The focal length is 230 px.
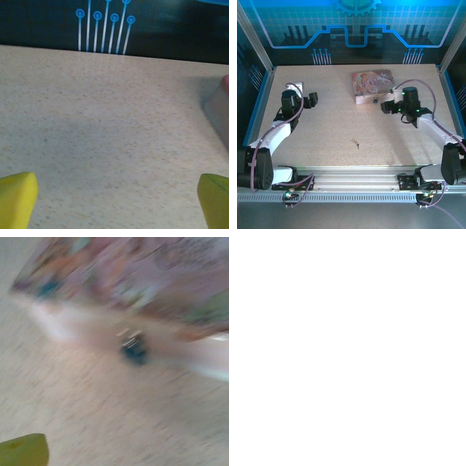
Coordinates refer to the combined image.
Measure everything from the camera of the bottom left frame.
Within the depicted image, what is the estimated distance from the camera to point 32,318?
322 mm

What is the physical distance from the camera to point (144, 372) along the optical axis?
256 millimetres

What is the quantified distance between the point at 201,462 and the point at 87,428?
117 mm

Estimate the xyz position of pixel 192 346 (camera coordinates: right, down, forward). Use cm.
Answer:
(6.8, -0.4, 19.3)

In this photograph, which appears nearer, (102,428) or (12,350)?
(102,428)

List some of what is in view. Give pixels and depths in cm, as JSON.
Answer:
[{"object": "padlock", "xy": [135, 348], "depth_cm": 22.3}, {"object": "tin", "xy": [165, 275], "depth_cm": 20.4}]

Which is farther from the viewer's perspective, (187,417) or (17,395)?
(17,395)

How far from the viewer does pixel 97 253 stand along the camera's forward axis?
0.231 m

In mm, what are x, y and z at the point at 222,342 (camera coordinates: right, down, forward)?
(84, -7, 171)

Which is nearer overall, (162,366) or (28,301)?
(28,301)

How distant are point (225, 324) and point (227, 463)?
5.10 inches

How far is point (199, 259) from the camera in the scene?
0.671 ft

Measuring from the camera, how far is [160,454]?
0.214 meters

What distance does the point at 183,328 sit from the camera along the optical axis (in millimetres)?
177

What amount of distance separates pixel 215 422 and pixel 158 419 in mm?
58

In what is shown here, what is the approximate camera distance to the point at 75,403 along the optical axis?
25.4cm

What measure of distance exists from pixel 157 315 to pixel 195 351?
49mm

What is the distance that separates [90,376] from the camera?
0.871 ft
